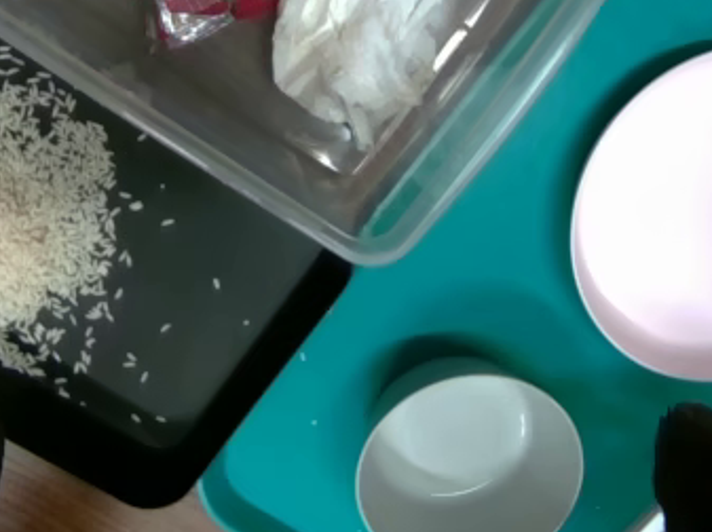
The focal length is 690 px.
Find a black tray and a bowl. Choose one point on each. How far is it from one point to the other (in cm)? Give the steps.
Black tray: pixel (144, 467), depth ≈ 38.5 cm
Bowl: pixel (472, 450), depth ≈ 40.6 cm
Difference in the image plane ≈ 18.8 cm
Depth difference = 40.6 - 38.5 = 2.1 cm
Distance = √(difference in the image plane² + depth difference²) = √(18.8² + 2.1²) = 18.9 cm
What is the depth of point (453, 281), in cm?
38.4
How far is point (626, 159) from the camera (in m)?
0.37
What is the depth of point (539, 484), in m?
0.39
